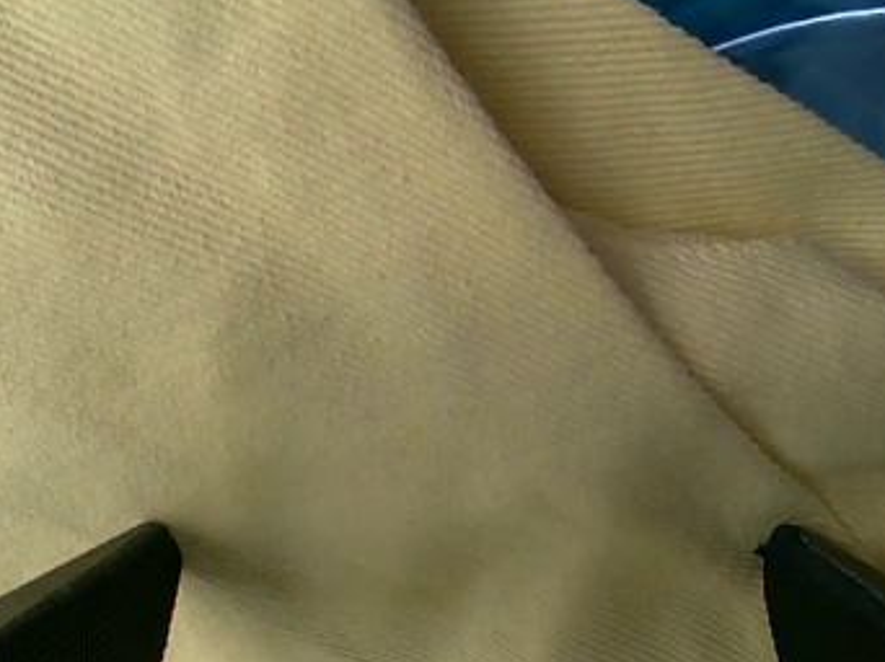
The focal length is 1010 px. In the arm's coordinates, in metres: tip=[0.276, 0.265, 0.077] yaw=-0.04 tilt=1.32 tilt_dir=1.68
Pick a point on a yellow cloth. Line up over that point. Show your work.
Yellow cloth: pixel (120, 164)
Where the gripper would land: (465, 533)
Gap right in the picture ≈ -0.011 m
Gap up in the picture ≈ 0.033 m
Picture right, in the arm's axes = (cos(yaw), sin(yaw)) = (cos(-0.04), sin(-0.04)) = (0.999, -0.040)
Picture up, in the arm's axes = (-sin(yaw), cos(yaw)) = (0.040, 0.999)
Move = gap right × picture right + gap up × picture up = -0.011 × (0.999, -0.040) + 0.033 × (0.040, 0.999) = (-0.010, 0.033) m
New position = tip + move = (0.276, 0.265) + (-0.010, 0.033) = (0.266, 0.298) m
Distance to move = √((-0.010)² + 0.033²) = 0.034 m
Lined up already (within 0.02 m)? 0.034 ≥ 0.02, so no
